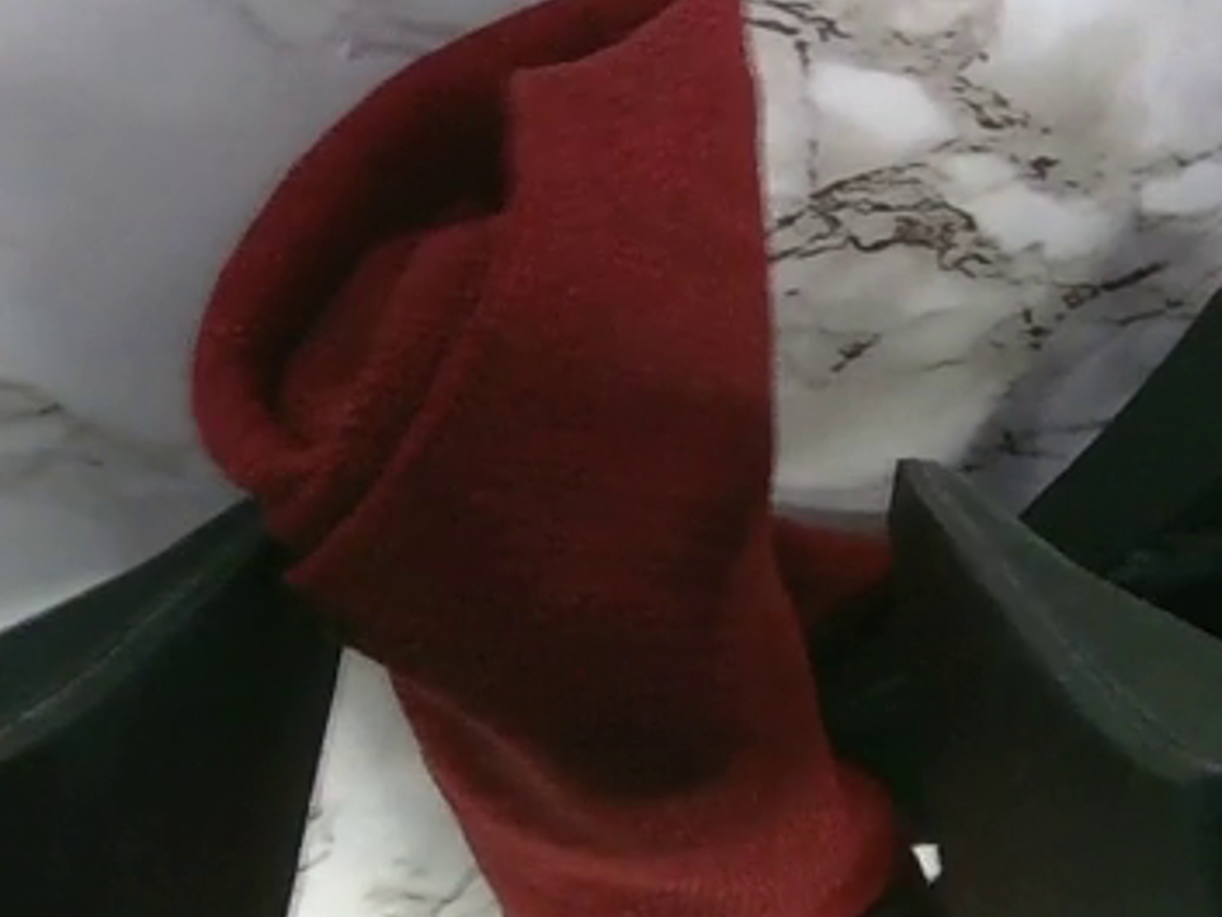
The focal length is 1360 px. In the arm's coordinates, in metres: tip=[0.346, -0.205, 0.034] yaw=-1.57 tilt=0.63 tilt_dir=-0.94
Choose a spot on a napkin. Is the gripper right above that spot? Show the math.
Napkin: pixel (550, 515)
Spot straight below the gripper: (621, 493)
Error right in the image ≈ -0.015 m
Error up in the image ≈ 0.013 m
Image right, in the arm's axes = (cos(yaw), sin(yaw)) = (cos(-1.57), sin(-1.57)) = (0.001, -1.000)
Image up, in the arm's axes = (-sin(yaw), cos(yaw)) = (1.000, 0.001)
Move = error right * image right + error up * image up = -0.015 * (0.001, -1.000) + 0.013 * (1.000, 0.001) = (0.013, 0.015) m
Target = tip + move = (0.346, -0.205) + (0.013, 0.015) = (0.359, -0.190) m
Distance to move = sqrt(0.013^2 + 0.015^2) = 0.01985 m
Lined up (within 0.02 m)? 0.01985 < 0.02, so yes
